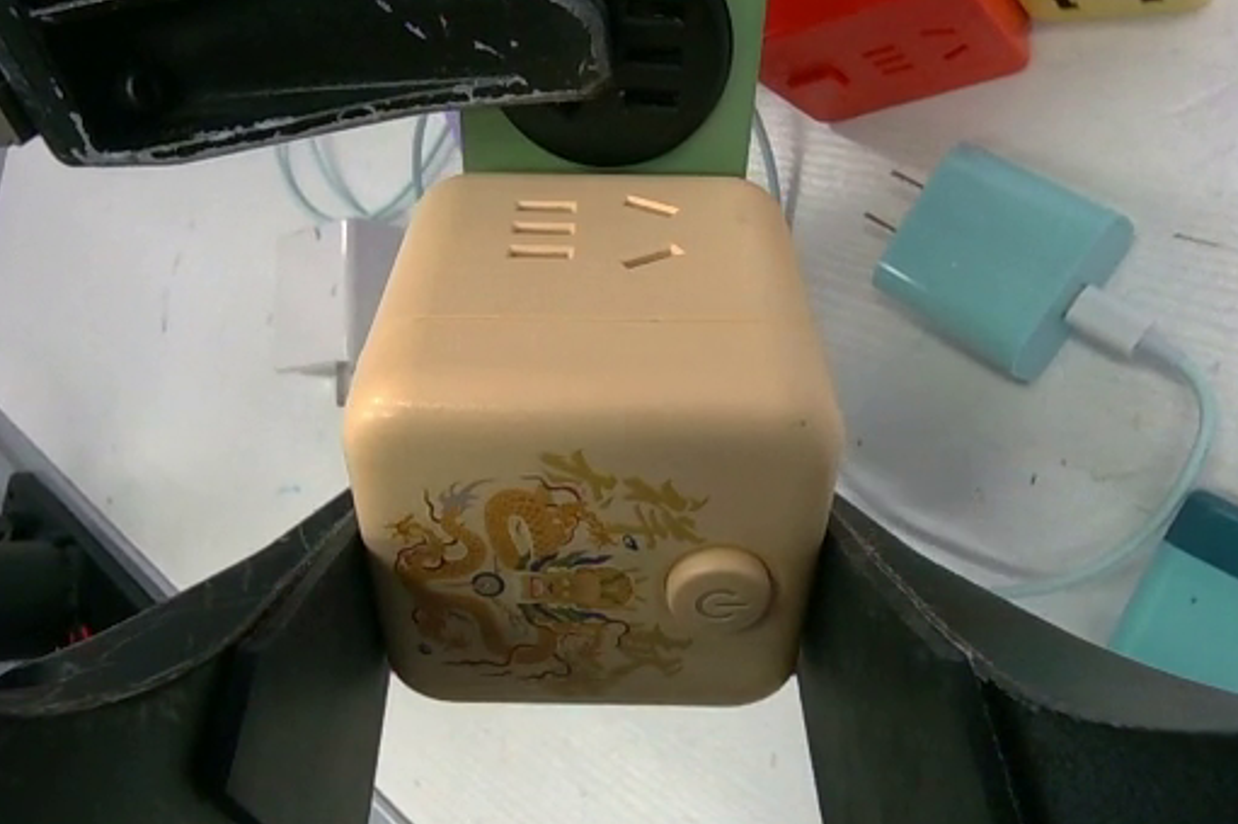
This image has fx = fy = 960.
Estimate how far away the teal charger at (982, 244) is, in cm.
21.6
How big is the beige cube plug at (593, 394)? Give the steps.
Real size ≈ 7.2 cm
Opposite edges: (588, 699), (598, 176)
Size in pixels = √((598 − 588)² + (699 − 176)²) = 523 px
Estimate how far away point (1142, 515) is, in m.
0.22
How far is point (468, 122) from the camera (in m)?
0.14
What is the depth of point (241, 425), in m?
0.45
